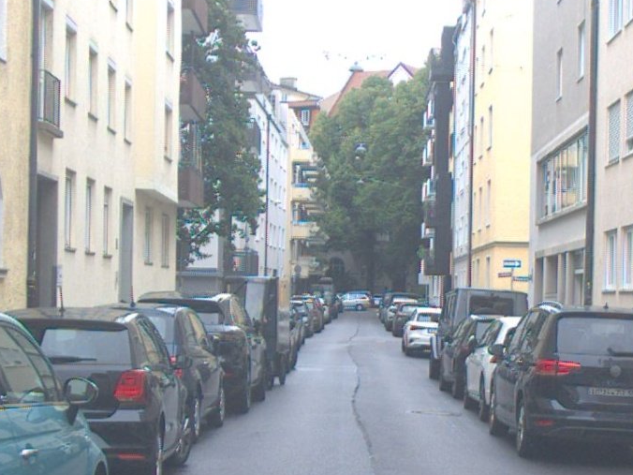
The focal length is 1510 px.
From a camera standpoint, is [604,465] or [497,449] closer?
[604,465]

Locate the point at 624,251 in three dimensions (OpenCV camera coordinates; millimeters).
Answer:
(6754, 287, 32950)

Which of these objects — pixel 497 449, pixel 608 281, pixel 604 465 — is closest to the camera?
pixel 604 465

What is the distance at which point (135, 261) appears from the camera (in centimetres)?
3973

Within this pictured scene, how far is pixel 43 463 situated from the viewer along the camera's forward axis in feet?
23.3

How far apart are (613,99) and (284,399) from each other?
45.0 feet

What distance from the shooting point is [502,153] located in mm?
64671

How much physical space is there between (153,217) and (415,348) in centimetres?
893

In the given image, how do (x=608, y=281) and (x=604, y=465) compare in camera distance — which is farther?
(x=608, y=281)

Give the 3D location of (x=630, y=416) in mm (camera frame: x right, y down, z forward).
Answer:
(3291, 1787, 15664)

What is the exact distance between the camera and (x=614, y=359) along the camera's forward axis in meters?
15.8

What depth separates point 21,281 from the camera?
84.8 feet

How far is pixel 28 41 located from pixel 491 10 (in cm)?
4504

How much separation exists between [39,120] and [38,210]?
2627 mm

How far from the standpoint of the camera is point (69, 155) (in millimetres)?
30370

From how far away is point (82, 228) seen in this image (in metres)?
32.1

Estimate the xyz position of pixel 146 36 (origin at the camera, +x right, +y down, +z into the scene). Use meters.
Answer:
(-4.47, -5.04, 40.36)

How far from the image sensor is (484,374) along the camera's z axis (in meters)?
21.9

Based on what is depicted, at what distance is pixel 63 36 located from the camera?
29.8 metres

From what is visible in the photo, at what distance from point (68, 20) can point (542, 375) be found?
16.9 metres

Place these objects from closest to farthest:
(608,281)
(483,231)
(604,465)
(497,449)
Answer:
(604,465) < (497,449) < (608,281) < (483,231)

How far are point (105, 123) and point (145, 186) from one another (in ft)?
17.8
